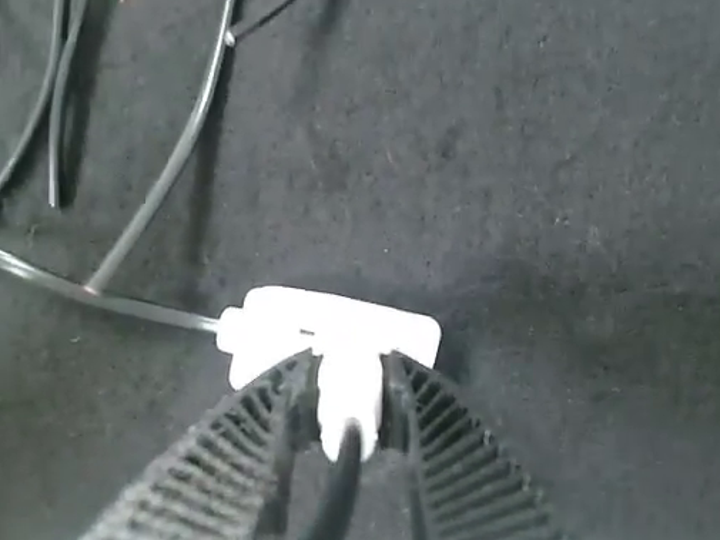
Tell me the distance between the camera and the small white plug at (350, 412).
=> 11.9 cm
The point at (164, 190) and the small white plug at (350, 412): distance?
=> 9.6 cm
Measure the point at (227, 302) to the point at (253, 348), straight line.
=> 1.9 cm
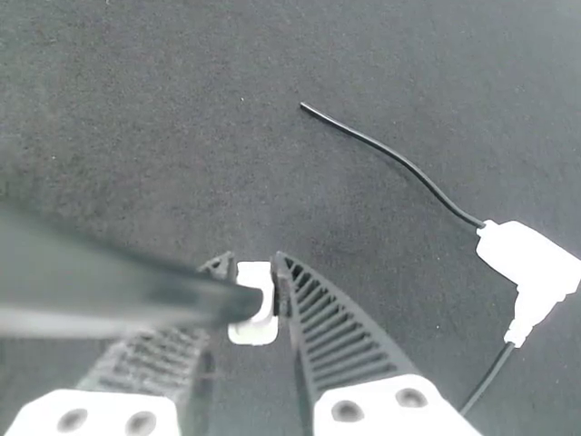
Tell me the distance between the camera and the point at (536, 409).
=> 21.7 cm
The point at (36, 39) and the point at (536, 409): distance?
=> 33.7 cm
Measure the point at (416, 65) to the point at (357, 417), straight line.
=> 25.1 cm
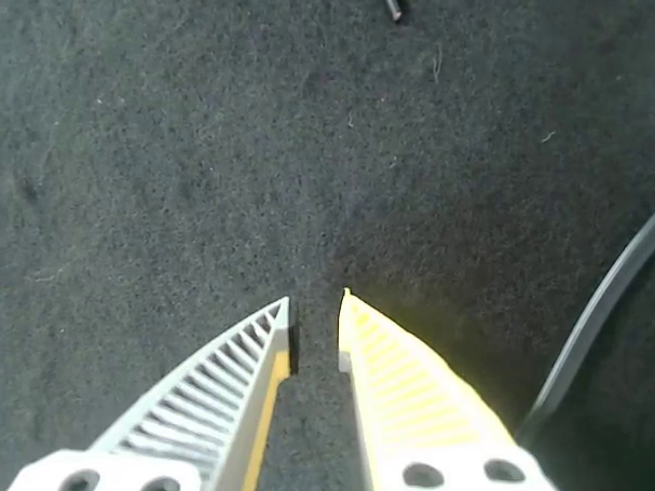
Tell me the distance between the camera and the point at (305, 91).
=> 14.1 cm
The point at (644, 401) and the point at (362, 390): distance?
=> 7.3 cm
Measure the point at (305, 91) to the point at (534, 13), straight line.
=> 6.2 cm
